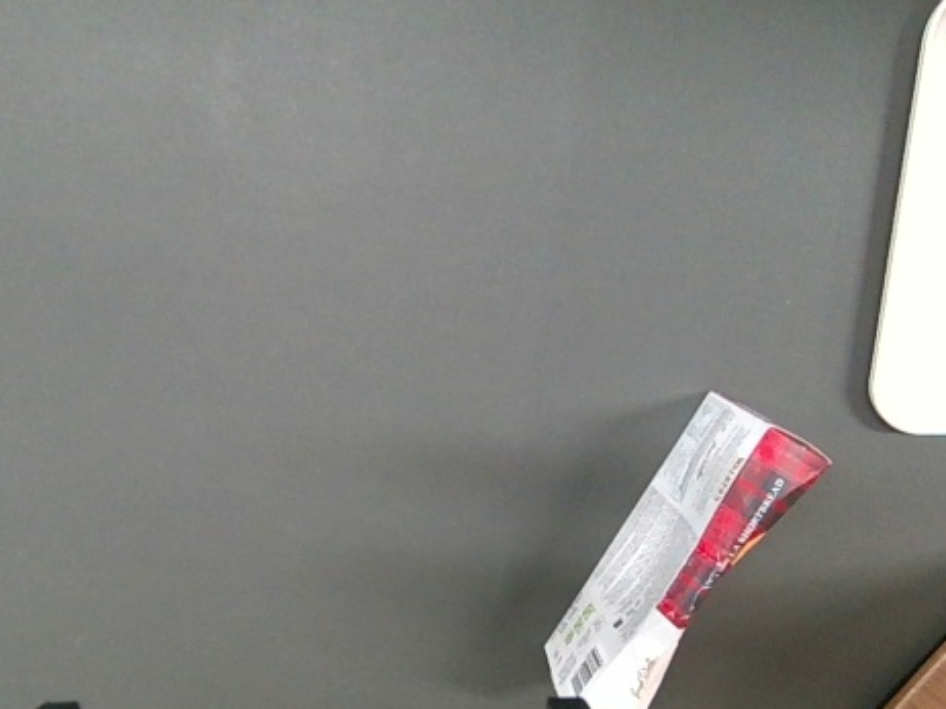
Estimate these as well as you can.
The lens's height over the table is 52.2 centimeters.
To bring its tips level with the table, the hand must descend 37.9 centimeters.
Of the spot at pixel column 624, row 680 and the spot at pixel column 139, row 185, the spot at pixel column 624, row 680 is higher.
